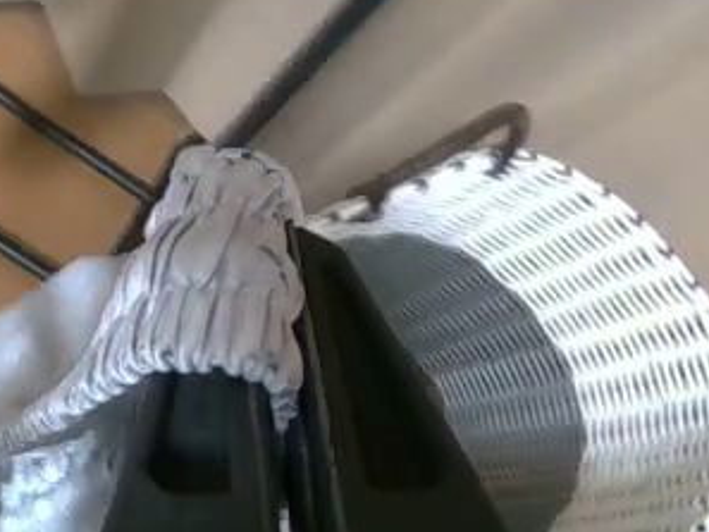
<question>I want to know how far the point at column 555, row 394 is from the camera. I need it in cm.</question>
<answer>Maybe 77.2 centimetres.</answer>
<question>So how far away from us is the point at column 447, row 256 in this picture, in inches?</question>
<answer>28.2 inches from the camera.</answer>
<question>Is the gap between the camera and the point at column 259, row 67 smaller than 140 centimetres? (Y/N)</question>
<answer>Y</answer>
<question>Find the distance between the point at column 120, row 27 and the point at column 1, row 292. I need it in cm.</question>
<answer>Around 32.5 centimetres, point to point.</answer>
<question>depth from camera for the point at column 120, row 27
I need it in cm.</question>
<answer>Around 84.2 centimetres.</answer>
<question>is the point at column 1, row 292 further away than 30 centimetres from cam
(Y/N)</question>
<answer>Y</answer>
